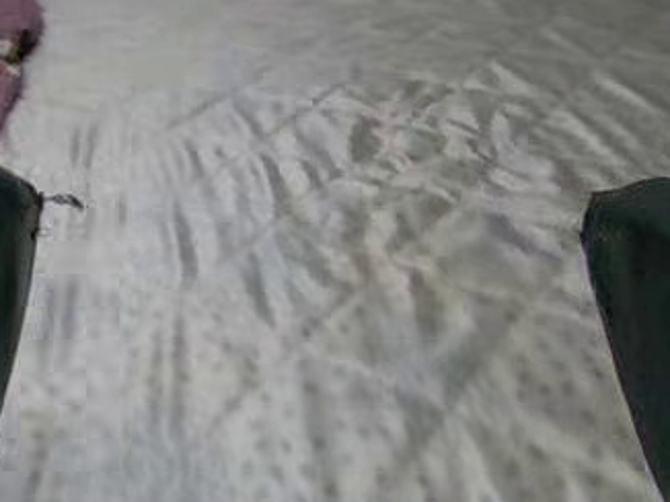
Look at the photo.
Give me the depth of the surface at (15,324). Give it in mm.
93
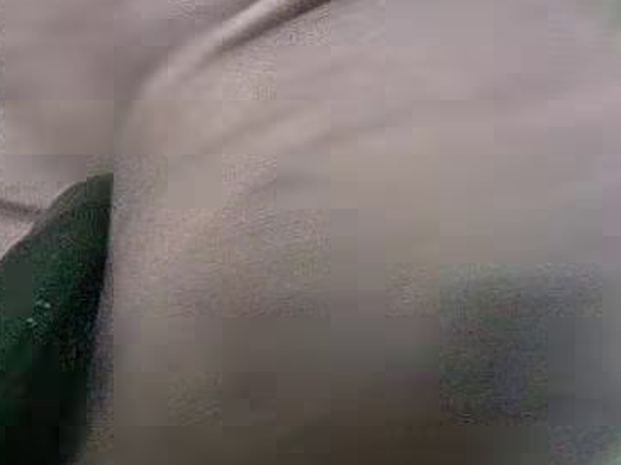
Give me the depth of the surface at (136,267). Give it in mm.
72
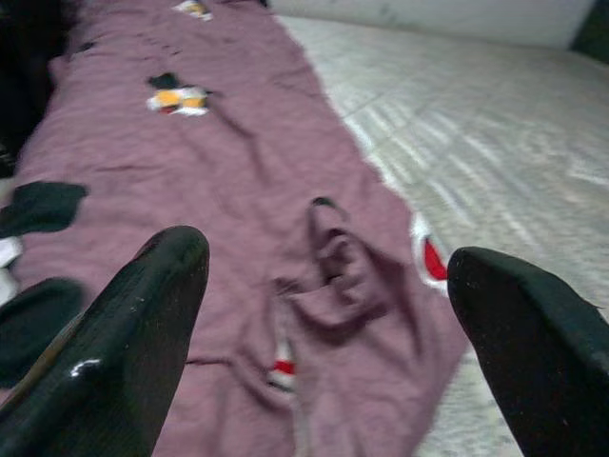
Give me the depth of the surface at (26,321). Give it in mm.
261
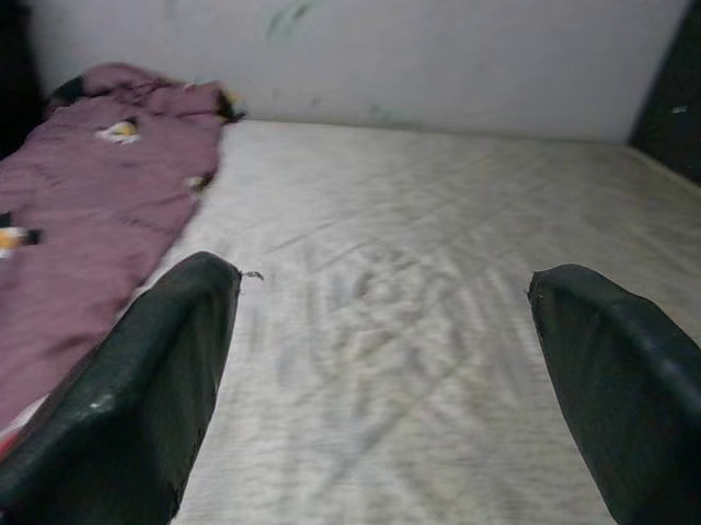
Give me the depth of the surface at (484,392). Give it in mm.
565
